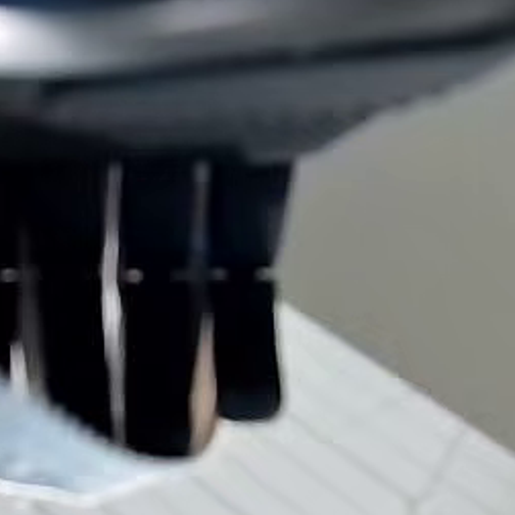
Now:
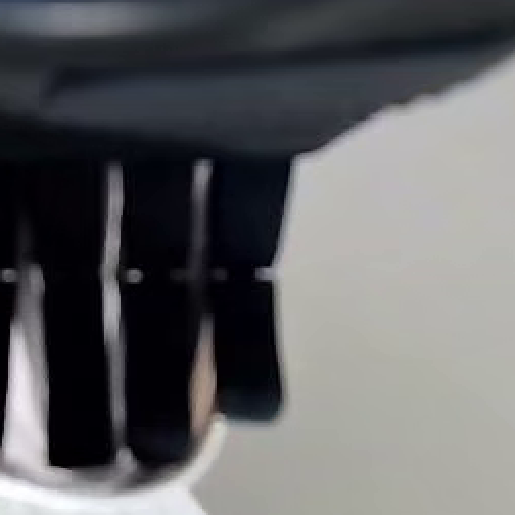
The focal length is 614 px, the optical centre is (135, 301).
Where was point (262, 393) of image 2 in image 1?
on the gripper
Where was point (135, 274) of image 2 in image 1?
moved
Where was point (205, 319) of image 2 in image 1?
moved
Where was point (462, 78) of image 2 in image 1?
on the gripper
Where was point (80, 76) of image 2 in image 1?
on the gripper
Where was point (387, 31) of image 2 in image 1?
on the gripper
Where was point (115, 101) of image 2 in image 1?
on the gripper
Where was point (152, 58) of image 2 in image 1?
on the gripper
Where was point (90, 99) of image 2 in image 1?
on the gripper
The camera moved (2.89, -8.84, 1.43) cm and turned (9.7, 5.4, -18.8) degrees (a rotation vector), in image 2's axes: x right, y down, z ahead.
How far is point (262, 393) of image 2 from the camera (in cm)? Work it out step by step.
Same point in image 1: it moves with the camera, so can't triangulate
Depth by eye ≈ 12.9 cm
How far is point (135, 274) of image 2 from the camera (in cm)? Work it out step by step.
Same point in image 1: it moved, so can't triangulate
Depth by eye ≈ 12.3 cm
